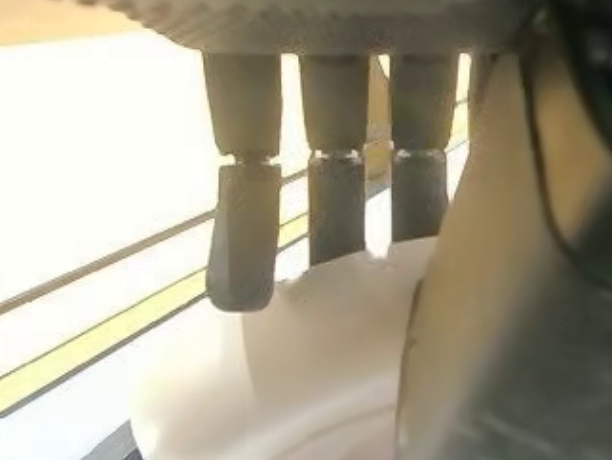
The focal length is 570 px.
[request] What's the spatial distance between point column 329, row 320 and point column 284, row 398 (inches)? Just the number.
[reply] 0.7
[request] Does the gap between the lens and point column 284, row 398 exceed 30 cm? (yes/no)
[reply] No
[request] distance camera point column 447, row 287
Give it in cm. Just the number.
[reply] 8.1
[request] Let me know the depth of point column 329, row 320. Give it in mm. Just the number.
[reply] 125
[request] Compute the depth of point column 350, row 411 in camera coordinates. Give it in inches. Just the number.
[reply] 4.8
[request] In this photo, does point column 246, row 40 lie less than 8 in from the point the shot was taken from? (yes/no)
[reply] Yes
